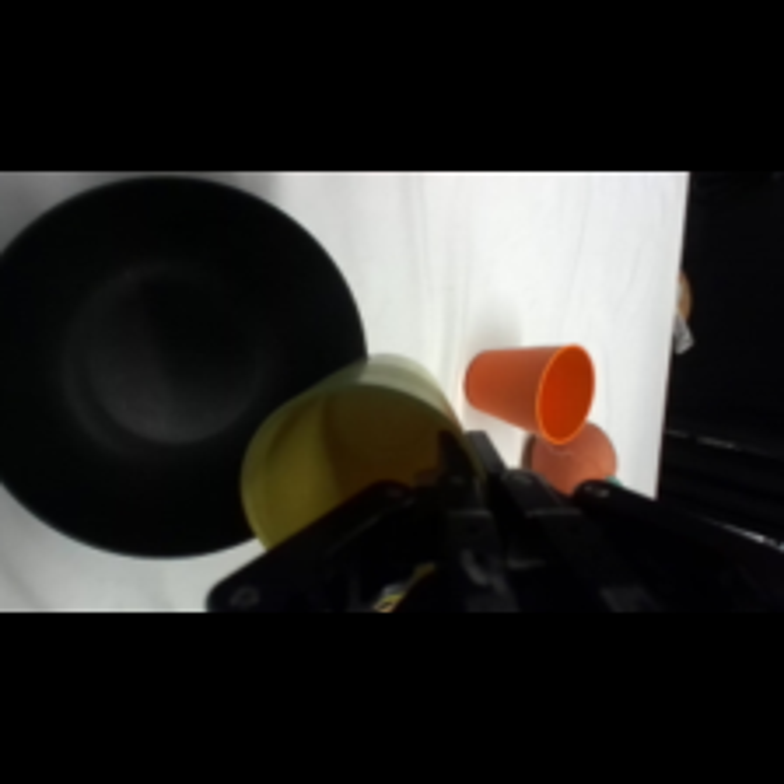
<question>What is the real-world size of the orange cup at <526, 400> at its longest? Measure in inches. No need to be exact. Format: JSON</question>
<answer>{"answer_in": 5}</answer>
<question>I'm wondering whether the orange cup at <526, 400> is less wide than 1 inch. Format: JSON</question>
<answer>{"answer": false}</answer>
<question>Quick one: the yellow cup at <376, 421> or the orange cup at <526, 400>, which is farther out from the camera? Format: JSON</question>
<answer>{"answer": "orange cup"}</answer>
